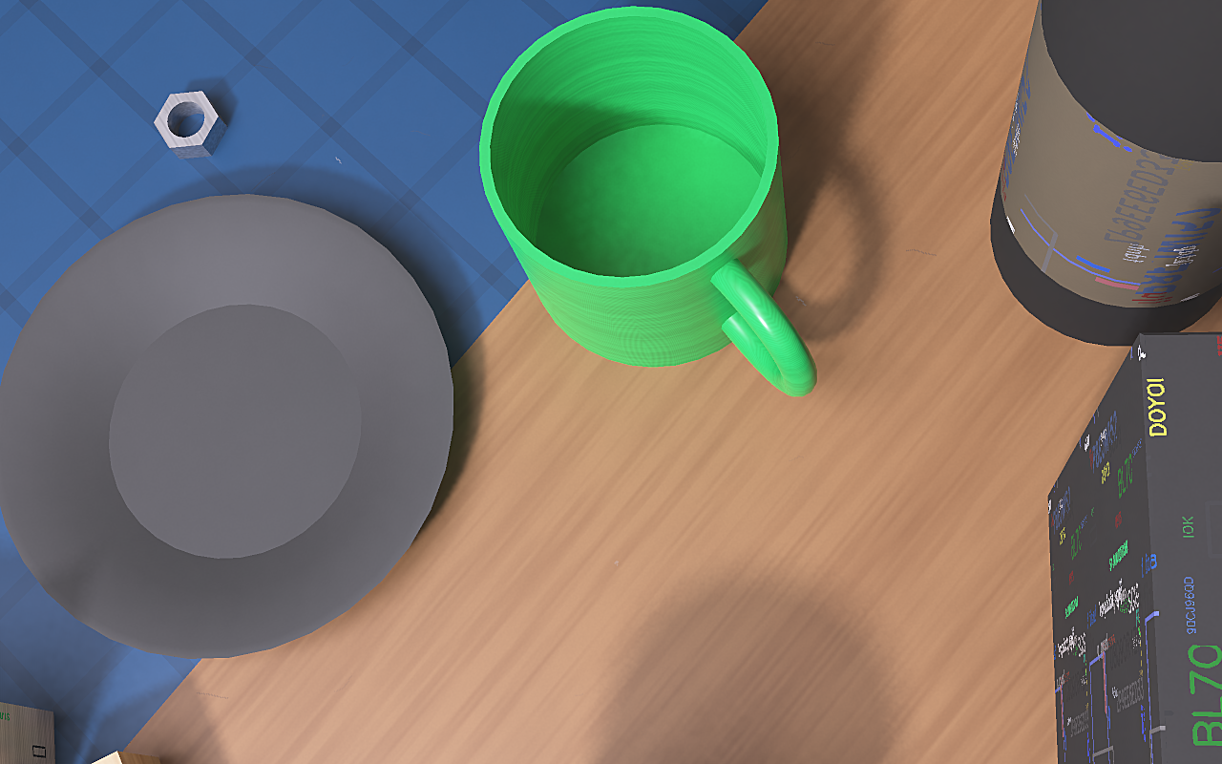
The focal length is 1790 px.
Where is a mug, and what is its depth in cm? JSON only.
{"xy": [646, 191], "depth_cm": 57.1}
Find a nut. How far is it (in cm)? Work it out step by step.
Position in the image: (181, 111)
Opposite edges: (171, 95), (209, 155)
Apparent size = √((209 − 171)² + (155 − 95)²) = 71 px
Actual size ≈ 2.4 cm
Depth = focal length × actual size / apparent size = 1790 × 2.4 / 71 = 60.5 cm
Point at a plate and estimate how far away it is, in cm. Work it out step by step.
Position in the image: (223, 426)
Opposite edges: (226, 195), (226, 657)
Apparent size = 657 − 195 = 462 px
Actual size ≈ 14.8 cm
Depth = focal length × actual size / apparent size = 1790 × 14.8 / 462 = 57.3 cm
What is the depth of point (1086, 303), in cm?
51.2
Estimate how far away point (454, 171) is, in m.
0.587
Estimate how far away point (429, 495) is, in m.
0.540
